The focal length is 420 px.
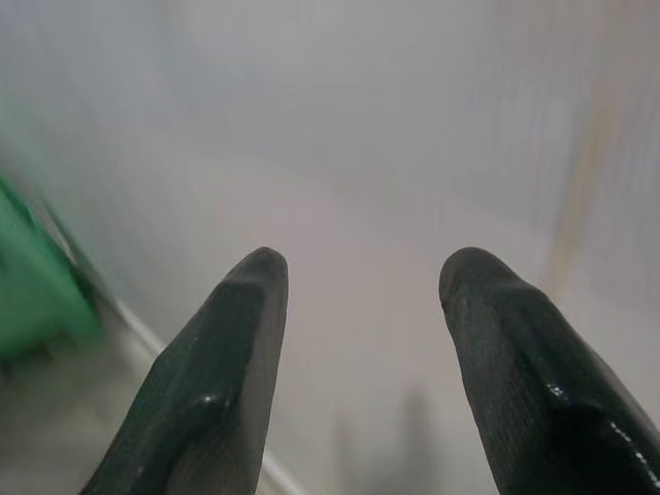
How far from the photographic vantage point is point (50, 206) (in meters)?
0.932

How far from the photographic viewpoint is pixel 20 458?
84.4cm

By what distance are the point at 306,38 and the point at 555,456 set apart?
0.548 feet

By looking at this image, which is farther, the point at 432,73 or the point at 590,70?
the point at 432,73

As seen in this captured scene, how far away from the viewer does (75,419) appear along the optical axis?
0.890 metres

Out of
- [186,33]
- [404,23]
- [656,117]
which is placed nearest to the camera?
[656,117]

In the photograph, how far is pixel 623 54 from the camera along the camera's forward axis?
0.105m

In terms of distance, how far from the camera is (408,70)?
148mm

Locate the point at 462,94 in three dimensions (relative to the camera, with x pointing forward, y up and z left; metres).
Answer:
(0.140, 0.050, -0.044)

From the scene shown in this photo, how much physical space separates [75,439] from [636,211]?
104.5 centimetres

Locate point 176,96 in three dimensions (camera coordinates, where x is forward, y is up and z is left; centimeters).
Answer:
(27.5, 9.7, 10.1)

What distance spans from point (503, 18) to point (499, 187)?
0.179 ft

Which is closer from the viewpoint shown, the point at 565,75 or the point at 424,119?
the point at 565,75

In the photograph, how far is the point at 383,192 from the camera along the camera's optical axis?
19.0 cm

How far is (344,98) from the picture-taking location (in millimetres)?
176

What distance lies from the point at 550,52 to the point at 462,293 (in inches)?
3.02

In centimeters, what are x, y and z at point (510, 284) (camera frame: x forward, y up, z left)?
(7.7, -0.7, -3.4)

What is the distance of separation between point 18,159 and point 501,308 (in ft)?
3.709

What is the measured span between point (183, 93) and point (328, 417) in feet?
1.073

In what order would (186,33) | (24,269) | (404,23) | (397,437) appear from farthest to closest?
1. (24,269)
2. (397,437)
3. (186,33)
4. (404,23)

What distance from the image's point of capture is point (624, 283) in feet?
0.446

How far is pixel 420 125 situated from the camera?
0.517ft

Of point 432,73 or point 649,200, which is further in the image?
point 432,73
